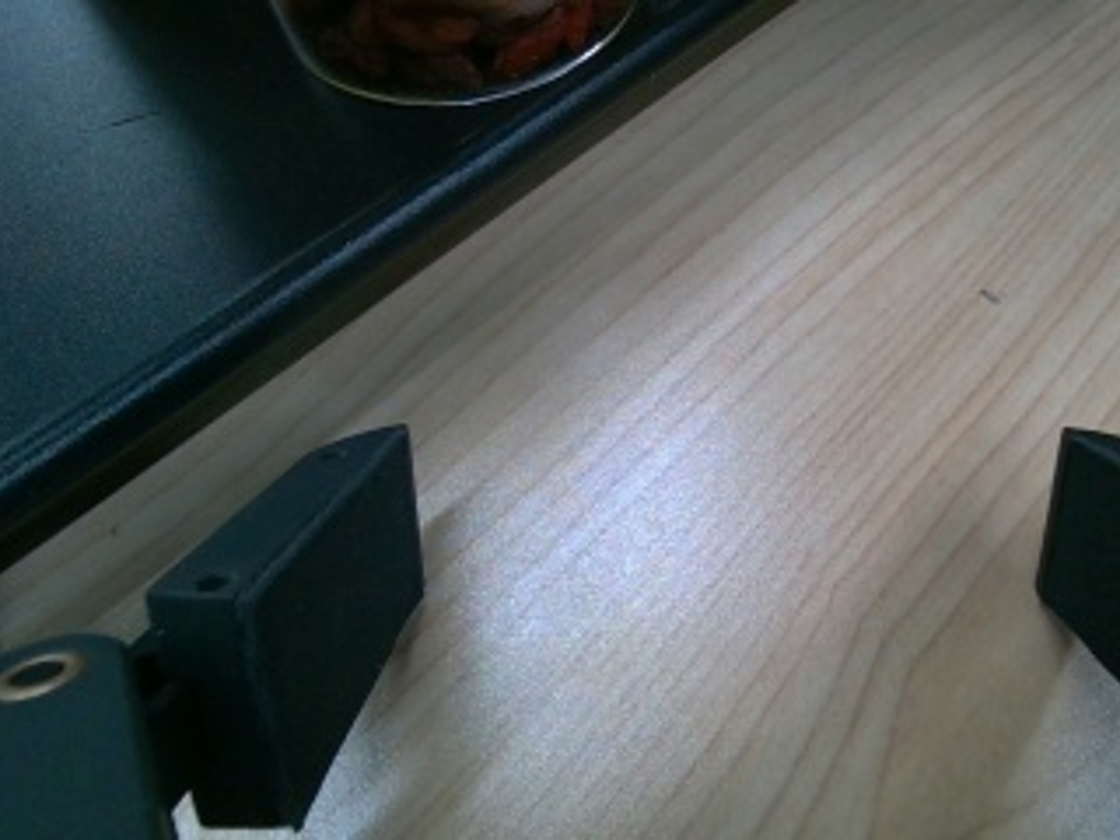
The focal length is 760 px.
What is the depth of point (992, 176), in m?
0.136
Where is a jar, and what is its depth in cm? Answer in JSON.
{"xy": [400, 50], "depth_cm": 12.3}
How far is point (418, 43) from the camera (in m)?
0.120
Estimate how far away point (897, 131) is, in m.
0.142
